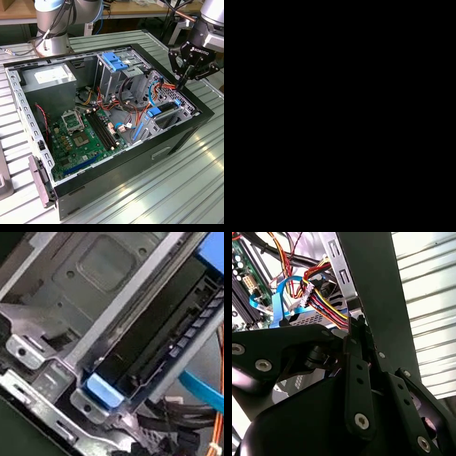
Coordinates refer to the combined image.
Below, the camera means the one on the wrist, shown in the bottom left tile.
From the camera, how far is the surface at 25,435 (cm)? No need to be exact.
Answer:
It's 18 cm away.
Could you estimate how far the disk at 163,326 is from the camera (cm)? No need to be exact.
Answer:
I'd estimate 20 cm.
I'm trying to tell which is farther from the camera, the surface at 203,430 or the surface at 106,240.
Answer:
I think the surface at 106,240.
Determine whether the surface at 210,260 or the surface at 65,345 is closer to the camera.
Answer:
I'd say the surface at 210,260.
How far do you reckon the disk at 163,326 is from the surface at 74,300 (cm)? No need to be exact.
Answer:
Best guess: 16 cm.
Is the surface at 74,300 nearer than 17 cm to the camera or not?
Answer:
no
